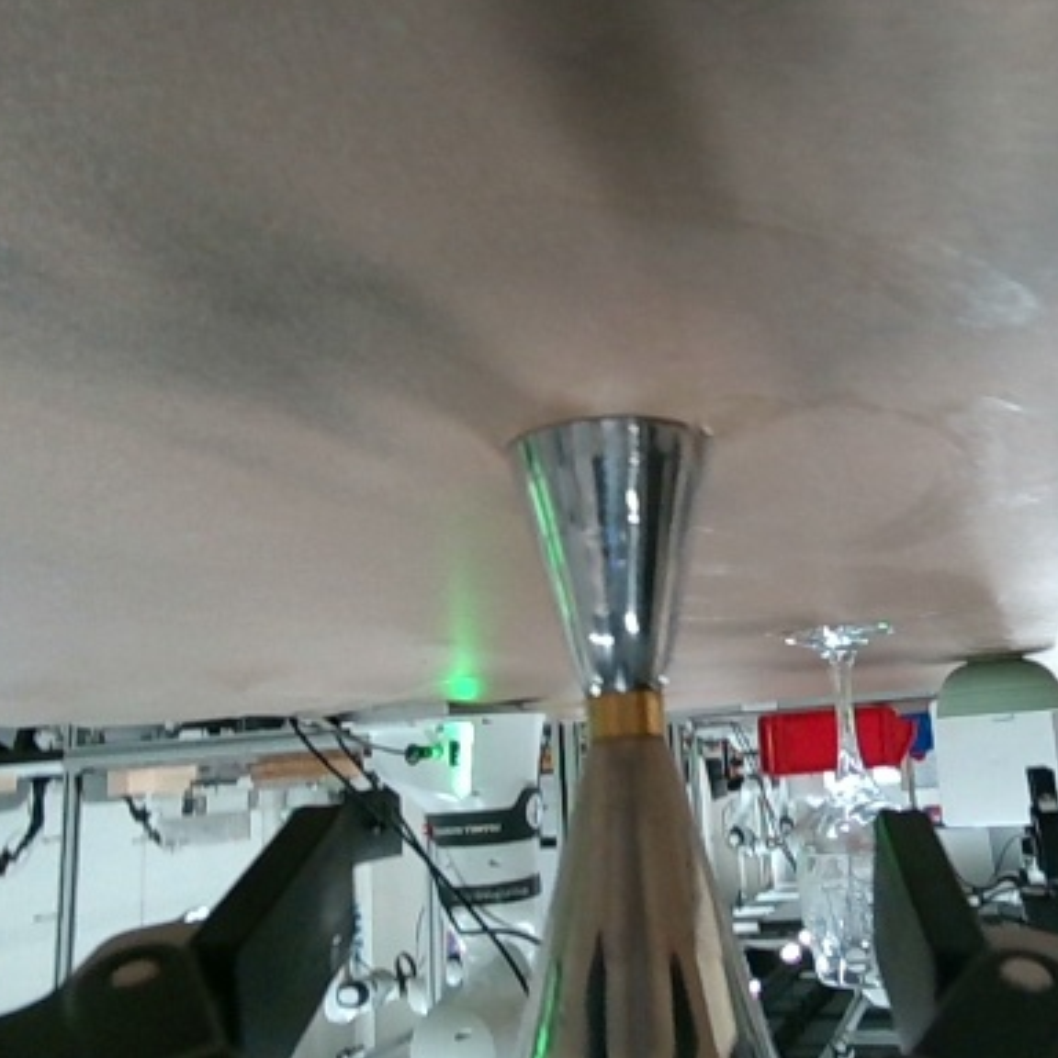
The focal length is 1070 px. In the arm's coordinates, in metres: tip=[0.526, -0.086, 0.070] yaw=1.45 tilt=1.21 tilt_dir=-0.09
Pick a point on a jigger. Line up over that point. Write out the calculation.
Jigger: at (615, 723)
Where the gripper would land: (573, 403)
Error right in the picture ≈ 0.002 m
Error up in the picture ≈ -0.029 m
Picture right, in the arm's axes = (cos(yaw), sin(yaw)) = (cos(1.45), sin(1.45)) = (0.121, 0.993)
Picture up, in the arm's axes = (-sin(yaw), cos(yaw)) = (-0.993, 0.121)
Move = error right · picture right + error up · picture up = 0.002 · (0.121, 0.993) + (-0.029) · (-0.993, 0.121) = (0.029, -0.002) m
New position = tip + move = (0.526, -0.086) + (0.029, -0.002) = (0.555, -0.088) m
Distance to move = √(0.029² + (-0.002)²) = 0.029 m
Lined up already (within 0.02 m)? 0.029 ≥ 0.02, so no
